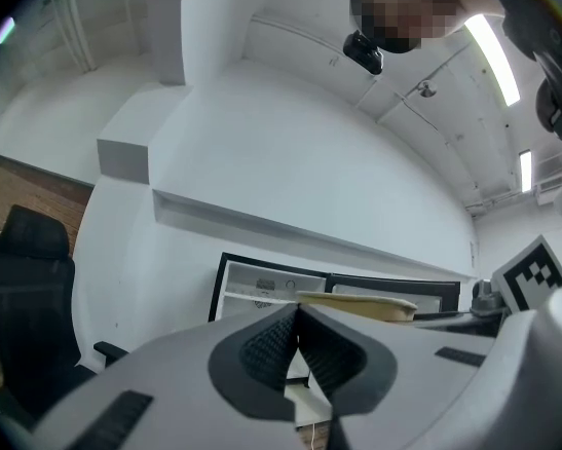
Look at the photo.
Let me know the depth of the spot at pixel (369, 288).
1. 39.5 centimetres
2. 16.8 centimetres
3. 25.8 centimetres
1
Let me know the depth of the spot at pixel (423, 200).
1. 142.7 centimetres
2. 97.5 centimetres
1
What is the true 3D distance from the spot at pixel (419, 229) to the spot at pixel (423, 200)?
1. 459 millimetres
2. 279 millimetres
1
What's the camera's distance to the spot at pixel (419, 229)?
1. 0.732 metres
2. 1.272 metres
2
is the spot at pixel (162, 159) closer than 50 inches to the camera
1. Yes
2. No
1
